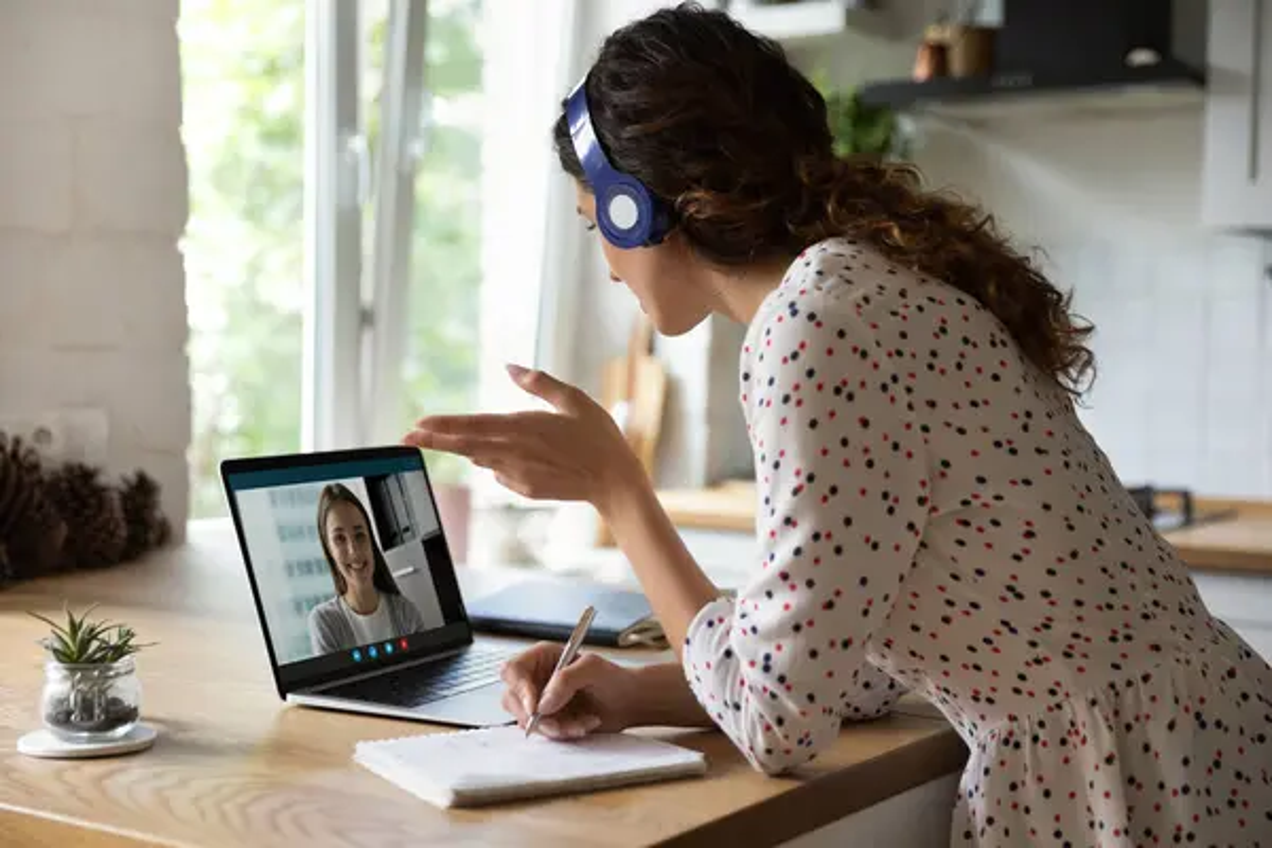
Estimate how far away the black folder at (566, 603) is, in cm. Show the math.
Opposite edges: (467, 604), (659, 625)
Real span ≈ 21.8 cm
Span in pixels = sqrt((659 - 467)^2 + (625 - 604)^2) = 193 px
Focal length ≈ 1740 px
Distance = focal length * real span / span in pixels = 1740 * 21.8 / 193 = 196.5 cm
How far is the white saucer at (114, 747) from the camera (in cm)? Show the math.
Opposite edges: (16, 746), (157, 737)
Real span ≈ 10.9 cm
Span in pixels = sqrt((157 - 16)^2 + (746 - 737)^2) = 141 px
Distance = focal length * real span / span in pixels = 1740 * 10.9 / 141 = 134.5 cm
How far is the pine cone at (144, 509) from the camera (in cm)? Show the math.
Opposite edges: (139, 470), (148, 552)
Real span ≈ 12.1 cm
Span in pixels = sqrt((148 - 139)^2 + (552 - 470)^2) = 82 px
Distance = focal length * real span / span in pixels = 1740 * 12.1 / 82 = 256.8 cm
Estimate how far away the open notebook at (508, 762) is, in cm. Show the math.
Opposite edges: (386, 780), (692, 749)
Real span ≈ 23.0 cm
Span in pixels = sqrt((692 - 386)^2 + (780 - 749)^2) = 308 px
Distance = focal length * real span / span in pixels = 1740 * 23.0 / 308 = 129.9 cm
